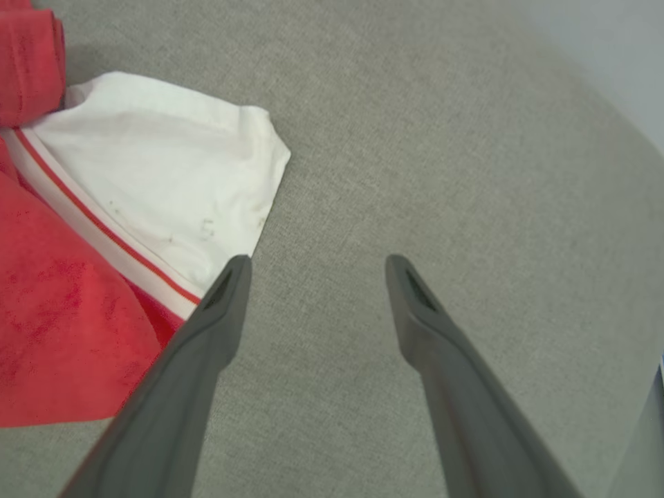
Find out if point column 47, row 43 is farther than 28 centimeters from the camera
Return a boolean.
False
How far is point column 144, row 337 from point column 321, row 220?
11.7 centimeters
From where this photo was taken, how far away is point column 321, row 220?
21.0 centimeters
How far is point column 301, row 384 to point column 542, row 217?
21.9 centimeters
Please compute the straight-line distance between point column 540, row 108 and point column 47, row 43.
33.3 centimeters
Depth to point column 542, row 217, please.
26.5 centimeters
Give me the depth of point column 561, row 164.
27.9 centimeters
